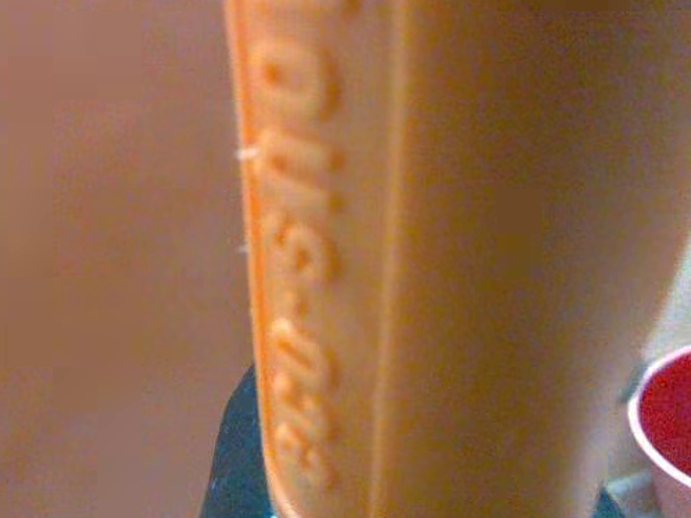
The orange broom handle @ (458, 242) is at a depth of 5.2 centimeters.
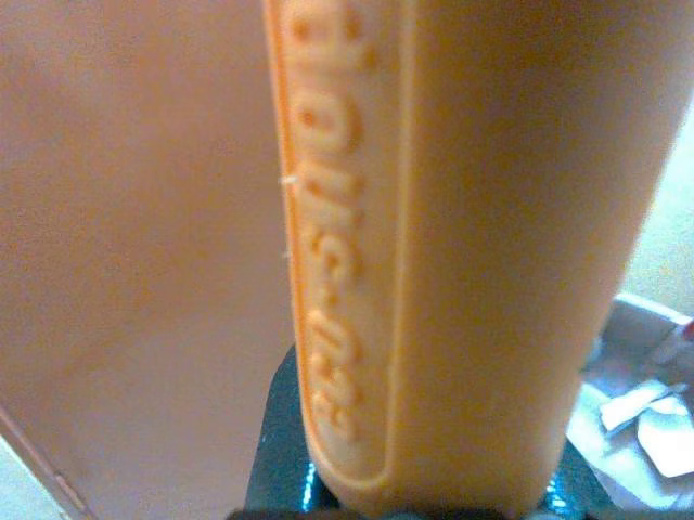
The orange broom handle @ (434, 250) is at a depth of 5.2 centimeters.
